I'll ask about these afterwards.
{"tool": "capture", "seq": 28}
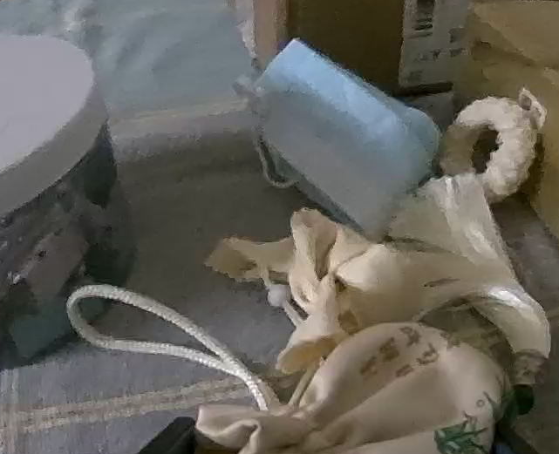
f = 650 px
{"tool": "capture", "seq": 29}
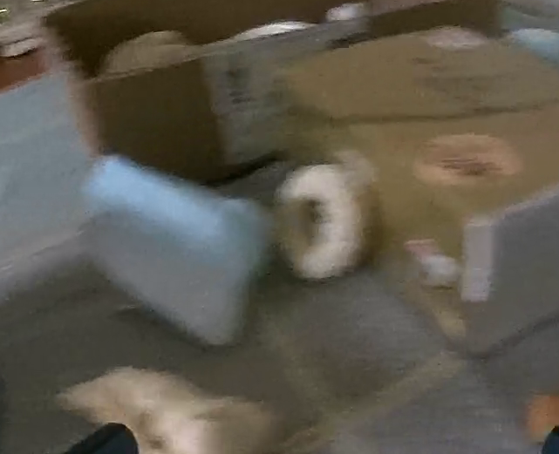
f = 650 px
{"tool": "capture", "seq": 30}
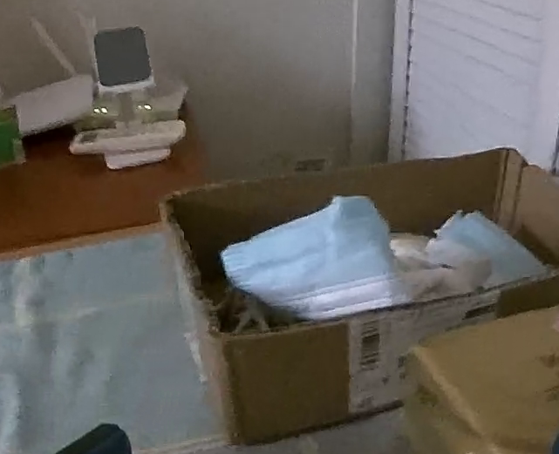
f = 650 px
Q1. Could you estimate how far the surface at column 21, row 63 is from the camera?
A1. Roughly 87.8cm.

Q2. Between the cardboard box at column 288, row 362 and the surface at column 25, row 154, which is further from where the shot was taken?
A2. The surface at column 25, row 154 is deeper.

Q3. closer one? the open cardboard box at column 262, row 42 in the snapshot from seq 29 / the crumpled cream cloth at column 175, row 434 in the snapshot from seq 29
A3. The crumpled cream cloth is nearer.

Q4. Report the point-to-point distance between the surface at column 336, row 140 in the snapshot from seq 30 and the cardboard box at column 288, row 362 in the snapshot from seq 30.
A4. My estimate is 84.6cm.

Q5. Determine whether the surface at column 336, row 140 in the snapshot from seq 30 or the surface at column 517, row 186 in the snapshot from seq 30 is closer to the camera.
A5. The surface at column 517, row 186 in the snapshot from seq 30 is the nearer one.

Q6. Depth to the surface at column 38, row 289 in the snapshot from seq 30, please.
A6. Approximately 41.3cm.

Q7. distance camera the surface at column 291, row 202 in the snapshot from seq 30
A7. Roughly 38.6cm from the viewpoint.

